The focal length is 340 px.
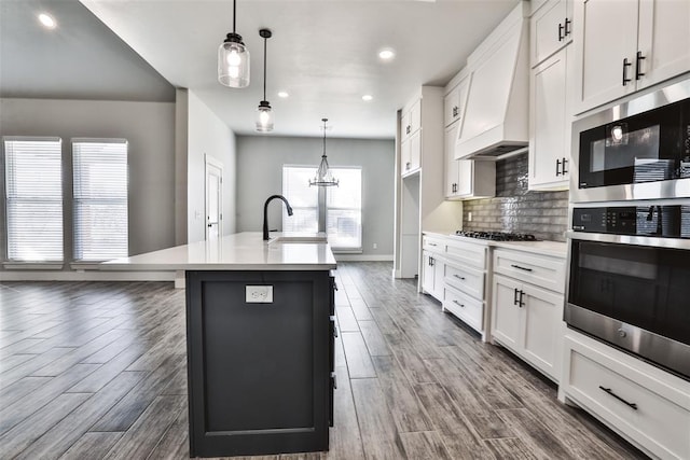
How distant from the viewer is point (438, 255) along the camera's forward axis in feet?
13.4

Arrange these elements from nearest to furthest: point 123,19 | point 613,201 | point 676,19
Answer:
point 676,19
point 613,201
point 123,19

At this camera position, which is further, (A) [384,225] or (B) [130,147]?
(A) [384,225]

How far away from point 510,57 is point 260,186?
5986 mm

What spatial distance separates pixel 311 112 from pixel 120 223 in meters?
3.63

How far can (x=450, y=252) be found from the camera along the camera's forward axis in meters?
3.71

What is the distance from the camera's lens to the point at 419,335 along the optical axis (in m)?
3.14

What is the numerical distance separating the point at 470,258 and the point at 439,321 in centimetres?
80

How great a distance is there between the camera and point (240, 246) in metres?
2.21

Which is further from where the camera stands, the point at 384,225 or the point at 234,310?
the point at 384,225

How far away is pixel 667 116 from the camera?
1.39 meters

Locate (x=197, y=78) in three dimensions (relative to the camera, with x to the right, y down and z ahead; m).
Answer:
(-1.94, -2.01, 4.52)

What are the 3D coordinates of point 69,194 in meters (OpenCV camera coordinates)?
(-4.39, -0.57, 5.45)

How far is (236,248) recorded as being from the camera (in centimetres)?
206

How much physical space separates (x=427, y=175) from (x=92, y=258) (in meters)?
5.40

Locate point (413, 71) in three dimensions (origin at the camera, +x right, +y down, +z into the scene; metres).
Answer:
(0.84, -1.95, 4.20)

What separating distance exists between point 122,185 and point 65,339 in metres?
3.22

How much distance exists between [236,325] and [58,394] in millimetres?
1494

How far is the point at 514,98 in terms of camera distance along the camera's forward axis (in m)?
2.83

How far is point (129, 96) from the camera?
17.5 ft

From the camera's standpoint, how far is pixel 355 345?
9.54 feet

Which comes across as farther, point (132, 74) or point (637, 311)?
point (132, 74)

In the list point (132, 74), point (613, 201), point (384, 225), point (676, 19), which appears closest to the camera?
point (676, 19)
